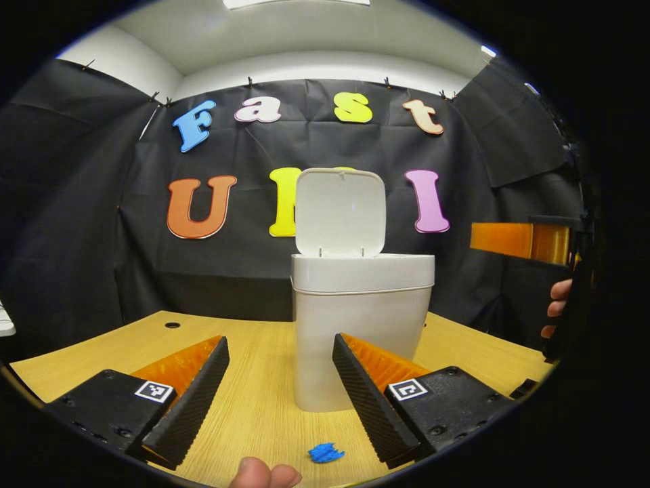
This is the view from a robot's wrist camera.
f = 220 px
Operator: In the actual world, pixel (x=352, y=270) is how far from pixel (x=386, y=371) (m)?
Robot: approximately 0.129 m
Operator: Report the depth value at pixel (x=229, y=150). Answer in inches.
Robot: approximately 29.0 in
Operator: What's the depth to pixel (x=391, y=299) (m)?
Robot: approximately 0.229 m
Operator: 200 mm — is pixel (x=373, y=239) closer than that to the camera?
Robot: nope
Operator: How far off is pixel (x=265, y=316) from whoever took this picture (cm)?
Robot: approximately 70.0 cm
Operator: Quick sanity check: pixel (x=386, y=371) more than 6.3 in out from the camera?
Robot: nope
